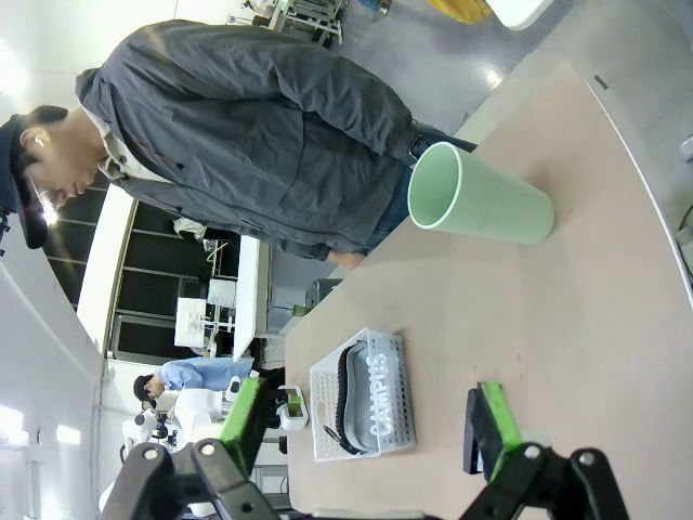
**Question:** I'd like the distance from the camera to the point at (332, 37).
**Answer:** The point at (332, 37) sits about 397.7 cm away.

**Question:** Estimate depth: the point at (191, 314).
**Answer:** Depth: 485.2 cm.

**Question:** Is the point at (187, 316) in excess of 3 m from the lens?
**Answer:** Yes.

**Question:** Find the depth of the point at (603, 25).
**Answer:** Estimated at 108.3 cm.

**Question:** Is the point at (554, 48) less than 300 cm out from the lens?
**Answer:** Yes.

